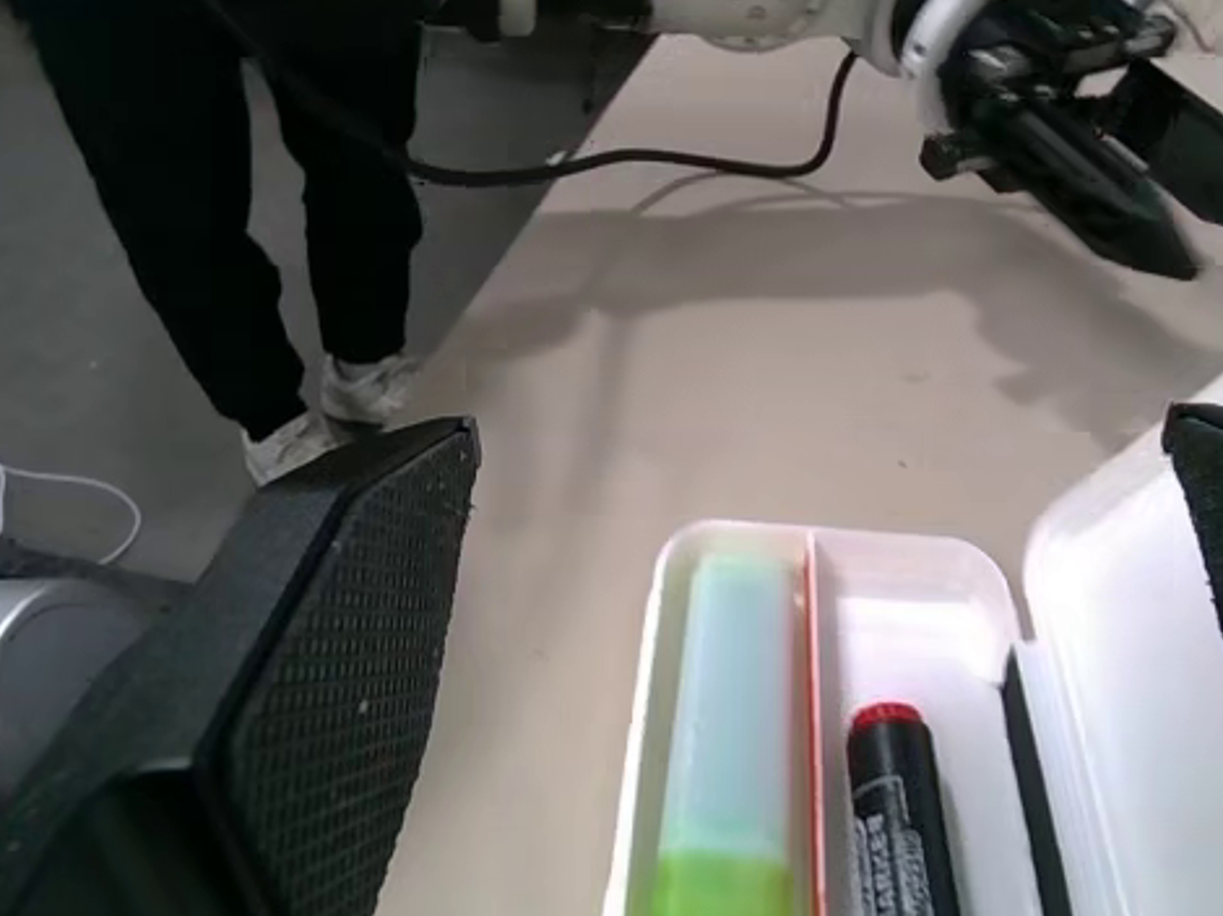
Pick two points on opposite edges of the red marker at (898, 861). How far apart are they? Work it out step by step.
Real size ≈ 1.9 cm
Edge pixels: (857, 868), (947, 855)
Size in the image = √((947 - 857)² + (868 - 855)²) = 91 px
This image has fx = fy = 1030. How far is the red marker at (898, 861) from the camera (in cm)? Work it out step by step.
Distance from the camera = focal length · real size / size in the image = 1030 · 1.9 / 91 = 21.5 cm
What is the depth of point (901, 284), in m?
0.405
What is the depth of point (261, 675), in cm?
6.0
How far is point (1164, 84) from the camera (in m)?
0.335
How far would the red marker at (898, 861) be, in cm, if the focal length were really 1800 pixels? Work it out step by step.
Distance from the camera = focal length · real size / size in the image = 1800 · 1.9 / 91 = 37.6 cm
